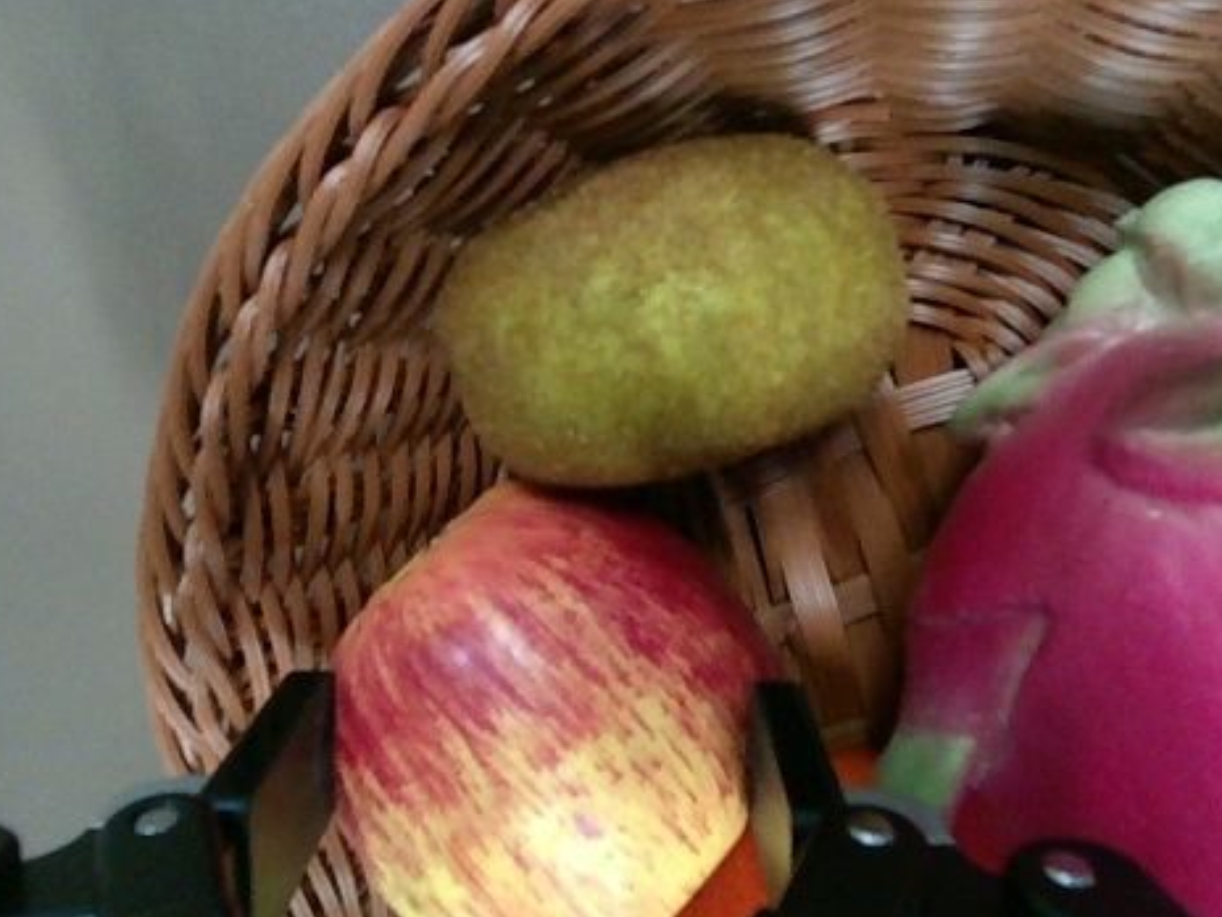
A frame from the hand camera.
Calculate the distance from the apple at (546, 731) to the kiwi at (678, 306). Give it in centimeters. 5.8
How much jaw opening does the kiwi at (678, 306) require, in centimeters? 4.5
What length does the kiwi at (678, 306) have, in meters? 0.066
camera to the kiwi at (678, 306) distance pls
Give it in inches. 5.2
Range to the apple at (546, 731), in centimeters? 13.5
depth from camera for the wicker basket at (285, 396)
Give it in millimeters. 159
